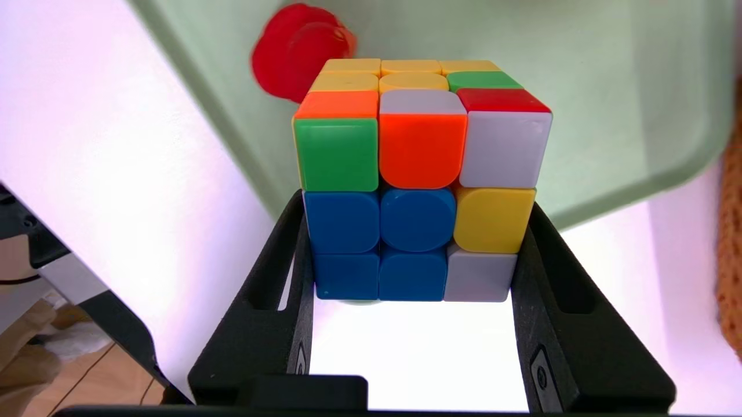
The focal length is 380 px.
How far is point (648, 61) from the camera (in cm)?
20.7
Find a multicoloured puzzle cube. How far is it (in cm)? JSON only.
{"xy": [433, 123], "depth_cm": 8.7}
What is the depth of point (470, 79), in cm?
10.8
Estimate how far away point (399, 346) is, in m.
0.300
